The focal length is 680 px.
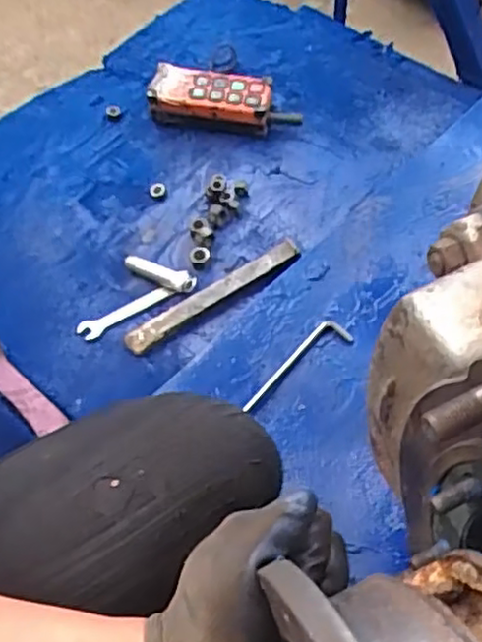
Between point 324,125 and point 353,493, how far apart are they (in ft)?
1.753

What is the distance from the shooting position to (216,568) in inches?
13.09

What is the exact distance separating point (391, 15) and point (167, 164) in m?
0.914

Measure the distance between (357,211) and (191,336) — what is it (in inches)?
9.83

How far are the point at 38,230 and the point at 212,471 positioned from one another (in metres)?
0.505

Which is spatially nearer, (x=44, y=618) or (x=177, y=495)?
(x=44, y=618)

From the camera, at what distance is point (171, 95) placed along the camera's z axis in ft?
3.042

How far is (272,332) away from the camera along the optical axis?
28.59 inches

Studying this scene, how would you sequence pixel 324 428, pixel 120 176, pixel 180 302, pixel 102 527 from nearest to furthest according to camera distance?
pixel 102 527
pixel 324 428
pixel 180 302
pixel 120 176

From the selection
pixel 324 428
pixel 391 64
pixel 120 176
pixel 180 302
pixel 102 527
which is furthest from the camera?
pixel 391 64

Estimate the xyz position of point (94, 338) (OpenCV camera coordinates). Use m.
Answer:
(-0.160, 0.023, 0.767)

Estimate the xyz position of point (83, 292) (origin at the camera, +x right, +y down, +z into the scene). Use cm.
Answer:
(-18.1, -3.0, 81.0)

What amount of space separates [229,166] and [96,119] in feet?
0.682

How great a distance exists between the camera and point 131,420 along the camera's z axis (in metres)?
0.487

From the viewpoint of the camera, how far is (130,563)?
429 mm

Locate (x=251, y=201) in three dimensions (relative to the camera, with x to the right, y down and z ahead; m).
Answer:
(0.015, -0.146, 0.868)

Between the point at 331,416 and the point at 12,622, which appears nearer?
the point at 12,622

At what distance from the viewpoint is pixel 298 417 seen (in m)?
0.685

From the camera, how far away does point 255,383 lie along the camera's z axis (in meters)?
0.704

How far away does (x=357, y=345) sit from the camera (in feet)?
2.372

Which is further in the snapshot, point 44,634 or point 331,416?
point 331,416

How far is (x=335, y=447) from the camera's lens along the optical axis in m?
0.664

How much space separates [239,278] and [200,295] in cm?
5.1
